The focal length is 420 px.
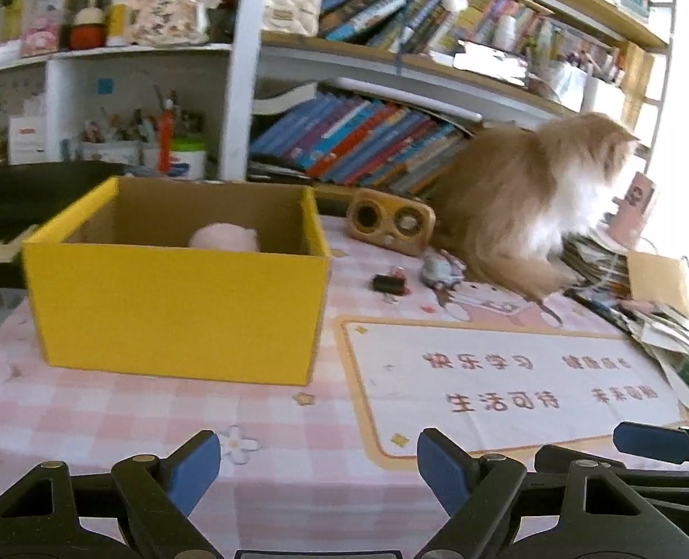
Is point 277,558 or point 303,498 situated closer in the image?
point 277,558

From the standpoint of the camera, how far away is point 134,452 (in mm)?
249

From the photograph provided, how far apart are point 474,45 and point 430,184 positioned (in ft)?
1.05

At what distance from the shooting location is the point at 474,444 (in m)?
0.32

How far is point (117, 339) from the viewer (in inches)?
11.56

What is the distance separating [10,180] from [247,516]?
0.78 meters

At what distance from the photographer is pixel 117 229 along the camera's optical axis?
45.7 cm

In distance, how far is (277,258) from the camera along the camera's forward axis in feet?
0.95

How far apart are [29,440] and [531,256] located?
2.398 ft

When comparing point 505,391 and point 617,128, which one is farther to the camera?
point 617,128

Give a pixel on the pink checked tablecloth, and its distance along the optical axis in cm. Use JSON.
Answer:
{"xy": [104, 414], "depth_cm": 27.2}

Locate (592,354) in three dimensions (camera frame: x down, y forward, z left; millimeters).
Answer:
(91, 498, -340)

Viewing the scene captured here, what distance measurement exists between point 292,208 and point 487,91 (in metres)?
0.60

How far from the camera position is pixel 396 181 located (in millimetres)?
885

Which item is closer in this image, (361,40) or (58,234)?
(58,234)

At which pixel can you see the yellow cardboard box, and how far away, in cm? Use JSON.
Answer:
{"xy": [175, 313], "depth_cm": 29.3}

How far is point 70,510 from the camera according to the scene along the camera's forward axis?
59mm

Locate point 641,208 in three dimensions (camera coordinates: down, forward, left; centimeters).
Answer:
(-17.0, 71.8, -62.1)

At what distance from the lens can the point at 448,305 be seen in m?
0.54
